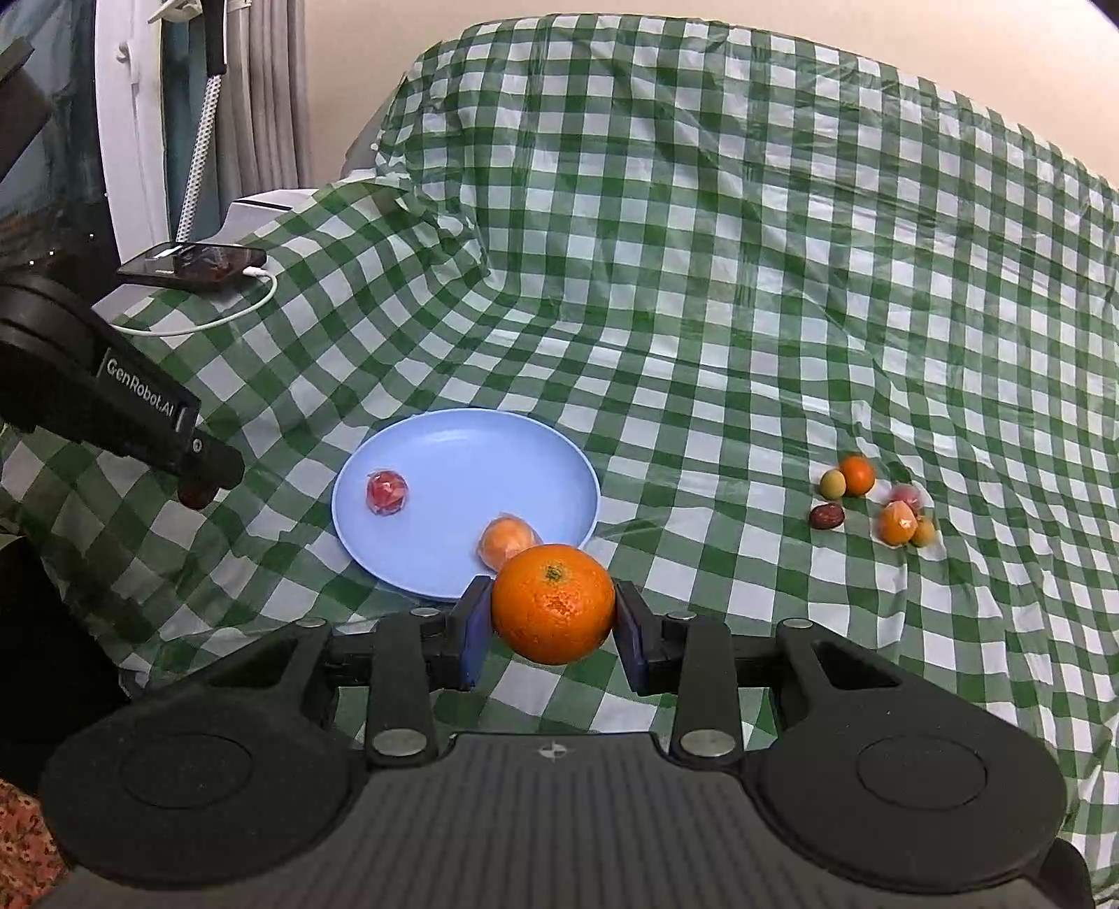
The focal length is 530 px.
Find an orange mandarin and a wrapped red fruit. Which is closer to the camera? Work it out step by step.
Orange mandarin: pixel (552, 603), depth ~ 12.4 cm
Wrapped red fruit: pixel (385, 491), depth ~ 36.7 cm
Compare the depths: 12.4 < 36.7
Answer: orange mandarin
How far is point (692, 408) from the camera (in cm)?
51.2
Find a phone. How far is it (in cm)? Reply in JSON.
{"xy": [193, 265], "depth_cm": 35.3}
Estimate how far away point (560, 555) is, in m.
0.134
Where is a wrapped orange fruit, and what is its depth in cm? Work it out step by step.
Position in the image: (506, 539)
Edges: (479, 556), (528, 524)
Span in pixels = sqrt((528 - 479)**2 + (556 - 524)**2) = 59 px
Physical span ~ 3.9 cm
Depth = focal length * physical span / span in pixels = 530 * 3.9 / 59 = 35.0 cm
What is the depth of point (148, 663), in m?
0.242
